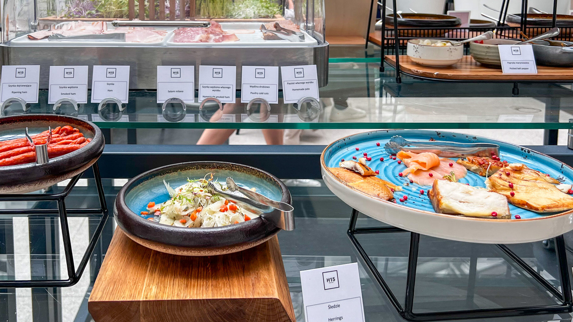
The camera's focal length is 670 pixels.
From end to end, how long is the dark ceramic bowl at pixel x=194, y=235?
9.6 inches, roughly.
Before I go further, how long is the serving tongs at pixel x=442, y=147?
7.5 inches.
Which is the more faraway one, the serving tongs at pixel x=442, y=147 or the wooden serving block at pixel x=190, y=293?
Probably the serving tongs.
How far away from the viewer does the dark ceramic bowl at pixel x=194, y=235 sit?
The dark ceramic bowl at pixel x=194, y=235 sits about 34.5 inches away.
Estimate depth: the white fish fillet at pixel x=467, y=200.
Around 35.3 inches.
